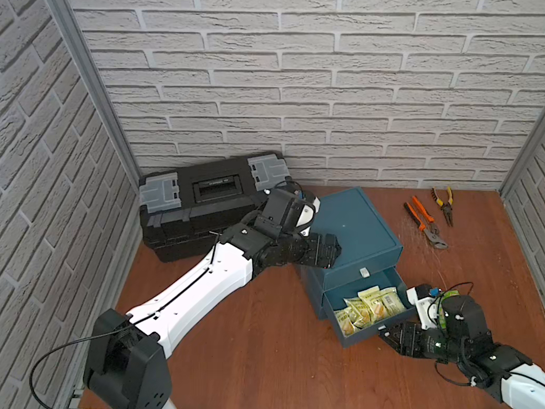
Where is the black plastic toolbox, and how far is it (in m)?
(182, 212), 0.938 m
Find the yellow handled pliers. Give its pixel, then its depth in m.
(448, 207), 1.185 m
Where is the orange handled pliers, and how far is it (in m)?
(426, 223), 1.145 m
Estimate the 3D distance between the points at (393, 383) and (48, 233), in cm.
82.1
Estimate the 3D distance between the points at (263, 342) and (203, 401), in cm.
18.1
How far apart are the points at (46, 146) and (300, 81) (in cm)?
60.2
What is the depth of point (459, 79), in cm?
97.9
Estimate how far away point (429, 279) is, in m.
1.024
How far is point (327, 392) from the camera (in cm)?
84.3
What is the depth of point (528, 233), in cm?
115.2
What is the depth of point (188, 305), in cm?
49.0
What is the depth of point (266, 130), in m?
1.107
